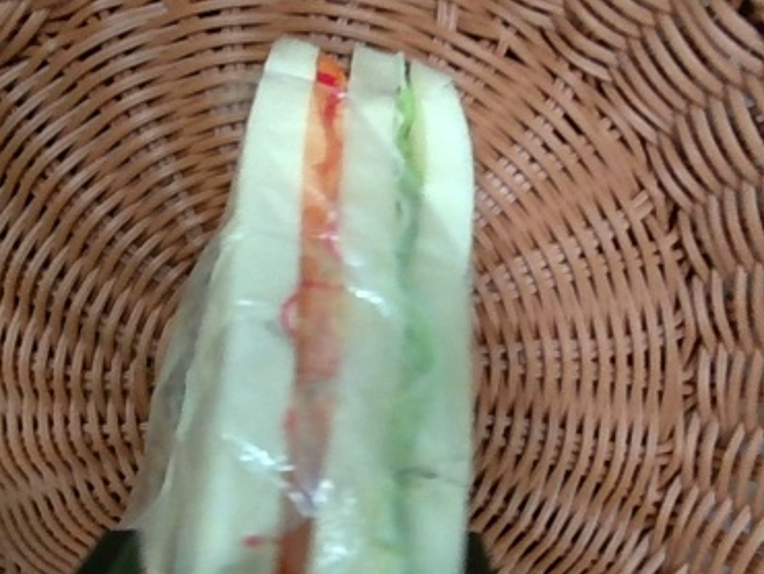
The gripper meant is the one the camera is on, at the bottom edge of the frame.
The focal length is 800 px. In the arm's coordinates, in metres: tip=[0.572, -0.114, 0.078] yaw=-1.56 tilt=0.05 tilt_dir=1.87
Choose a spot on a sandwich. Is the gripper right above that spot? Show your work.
Sandwich: pixel (333, 424)
Where the gripper would land: (297, 564)
Error right in the picture ≈ 0.009 m
Error up in the picture ≈ 0.038 m
Picture right, in the arm's axes = (cos(yaw), sin(yaw)) = (cos(-1.56), sin(-1.56)) = (0.011, -1.000)
Picture up, in the arm's axes = (-sin(yaw), cos(yaw)) = (1.000, 0.011)
Move = error right × picture right + error up × picture up = 0.009 × (0.011, -1.000) + 0.038 × (1.000, 0.011) = (0.038, -0.009) m
Target = tip + move = (0.572, -0.114) + (0.038, -0.009) = (0.610, -0.123) m
Length of the move = √(0.038² + (-0.009)²) = 0.039 m
Lined up (within 0.02 m)? 0.039 ≥ 0.02, so no
